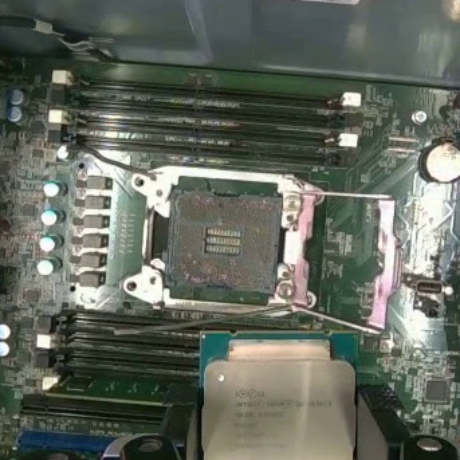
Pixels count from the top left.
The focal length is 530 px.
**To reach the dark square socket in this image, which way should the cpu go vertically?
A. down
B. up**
B.

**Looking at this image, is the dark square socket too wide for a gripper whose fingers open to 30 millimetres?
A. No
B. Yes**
B.

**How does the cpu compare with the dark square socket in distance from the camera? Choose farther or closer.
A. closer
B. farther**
A.

